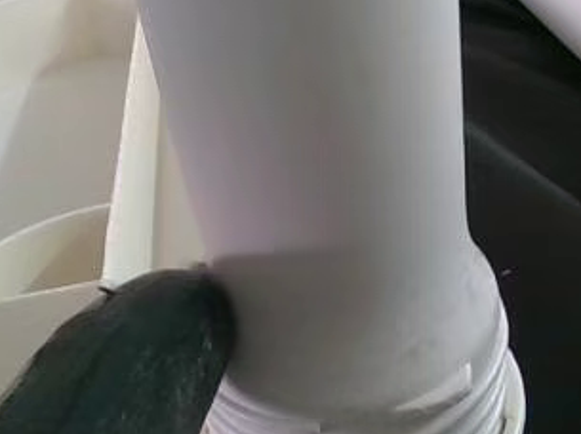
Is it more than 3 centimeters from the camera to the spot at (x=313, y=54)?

yes

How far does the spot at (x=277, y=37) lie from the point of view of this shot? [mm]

73 millimeters

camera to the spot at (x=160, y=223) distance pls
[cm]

17.9 centimeters

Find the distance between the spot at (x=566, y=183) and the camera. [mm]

218 millimeters

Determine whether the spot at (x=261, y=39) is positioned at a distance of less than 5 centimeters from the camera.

no

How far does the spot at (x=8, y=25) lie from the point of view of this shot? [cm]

33.0 centimeters

